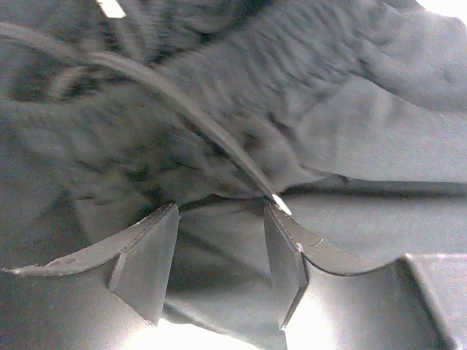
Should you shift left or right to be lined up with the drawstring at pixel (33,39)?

left

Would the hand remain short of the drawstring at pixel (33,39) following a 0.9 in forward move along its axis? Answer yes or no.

yes

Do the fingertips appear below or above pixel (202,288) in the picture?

above

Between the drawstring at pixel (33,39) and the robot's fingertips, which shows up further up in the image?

the drawstring at pixel (33,39)

